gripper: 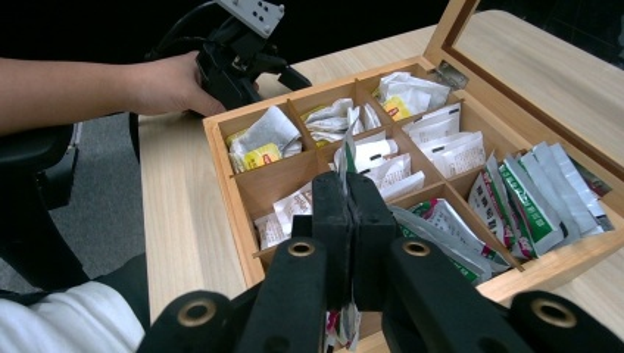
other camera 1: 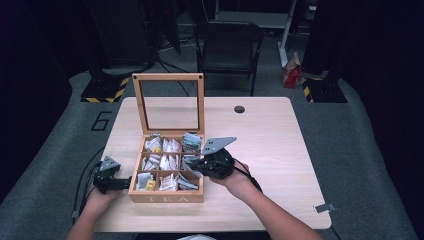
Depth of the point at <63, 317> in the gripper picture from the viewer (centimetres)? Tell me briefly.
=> 28.2 centimeters, roughly.
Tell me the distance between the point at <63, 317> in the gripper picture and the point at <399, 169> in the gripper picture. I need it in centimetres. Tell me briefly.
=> ~31.9 centimeters
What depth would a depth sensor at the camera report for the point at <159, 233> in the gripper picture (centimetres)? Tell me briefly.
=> Around 30.2 centimeters.
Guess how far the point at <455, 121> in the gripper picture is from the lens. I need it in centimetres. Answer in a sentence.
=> I'd estimate 28.1 centimeters.
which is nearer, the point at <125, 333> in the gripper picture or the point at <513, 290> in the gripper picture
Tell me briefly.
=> Going with the point at <513, 290> in the gripper picture.
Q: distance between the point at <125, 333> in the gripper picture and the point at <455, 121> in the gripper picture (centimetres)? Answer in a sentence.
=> They're about 35.2 centimeters apart.
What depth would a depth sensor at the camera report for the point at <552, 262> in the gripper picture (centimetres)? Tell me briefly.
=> 18.3 centimeters, roughly.
